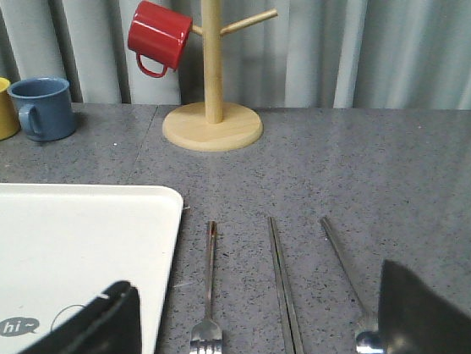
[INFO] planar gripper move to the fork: left: 0.04 m; down: 0.15 m
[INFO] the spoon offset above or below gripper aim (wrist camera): down: 0.15 m
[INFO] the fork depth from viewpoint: 0.33 m
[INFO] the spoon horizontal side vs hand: right
